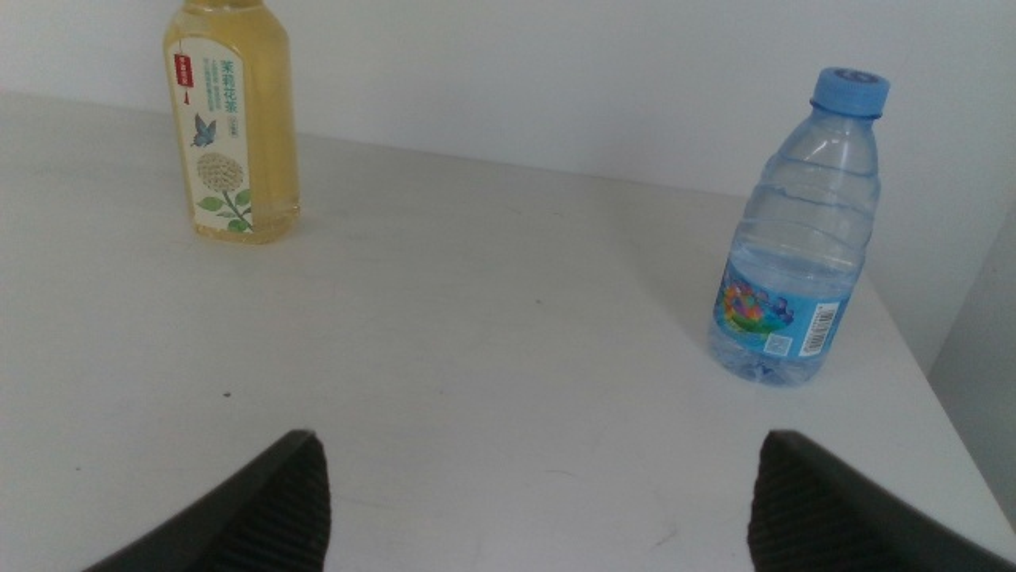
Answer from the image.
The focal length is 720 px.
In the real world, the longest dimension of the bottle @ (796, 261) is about 165 mm.
